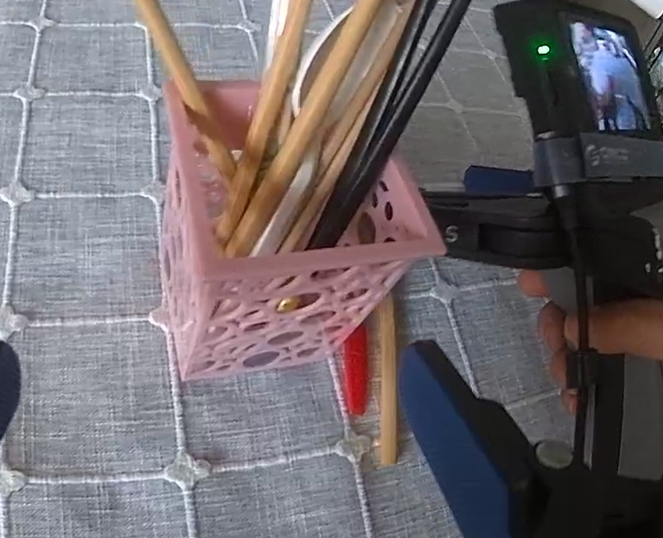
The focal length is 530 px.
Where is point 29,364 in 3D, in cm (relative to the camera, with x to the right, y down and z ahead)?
(-12.1, 4.3, 19.1)

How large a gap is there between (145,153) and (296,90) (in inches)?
5.13

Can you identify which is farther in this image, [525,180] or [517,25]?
[525,180]

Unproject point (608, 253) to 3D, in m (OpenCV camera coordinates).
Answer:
(0.097, -0.002, 0.167)

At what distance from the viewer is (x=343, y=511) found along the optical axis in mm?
206

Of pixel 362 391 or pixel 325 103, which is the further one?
pixel 362 391

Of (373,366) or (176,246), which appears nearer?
(176,246)

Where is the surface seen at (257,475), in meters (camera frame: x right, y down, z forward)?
(-0.026, 0.084, 0.203)

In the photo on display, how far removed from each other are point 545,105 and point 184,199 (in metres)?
0.131

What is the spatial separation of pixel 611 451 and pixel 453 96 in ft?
0.892

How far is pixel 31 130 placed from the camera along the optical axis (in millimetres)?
241

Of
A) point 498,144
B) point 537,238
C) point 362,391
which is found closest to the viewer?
point 537,238

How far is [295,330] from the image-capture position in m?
0.197

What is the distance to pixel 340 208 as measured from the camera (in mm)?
185

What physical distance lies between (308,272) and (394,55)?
75mm

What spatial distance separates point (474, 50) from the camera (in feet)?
1.378

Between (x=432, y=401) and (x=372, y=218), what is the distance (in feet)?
0.316

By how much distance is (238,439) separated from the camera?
20.8cm

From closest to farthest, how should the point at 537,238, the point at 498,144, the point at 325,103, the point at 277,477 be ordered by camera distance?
the point at 325,103 < the point at 537,238 < the point at 277,477 < the point at 498,144

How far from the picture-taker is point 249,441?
210mm

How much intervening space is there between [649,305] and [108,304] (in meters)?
0.214

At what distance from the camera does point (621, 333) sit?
0.166 m

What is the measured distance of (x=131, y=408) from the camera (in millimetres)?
199
